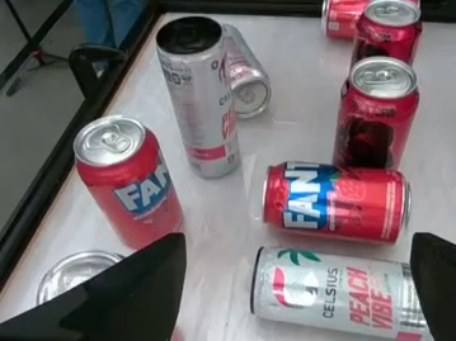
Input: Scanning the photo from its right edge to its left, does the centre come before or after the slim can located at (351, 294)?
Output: after
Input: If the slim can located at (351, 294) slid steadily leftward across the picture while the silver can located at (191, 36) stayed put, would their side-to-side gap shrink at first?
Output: yes
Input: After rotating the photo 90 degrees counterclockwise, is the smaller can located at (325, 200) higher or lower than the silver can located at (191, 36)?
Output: higher
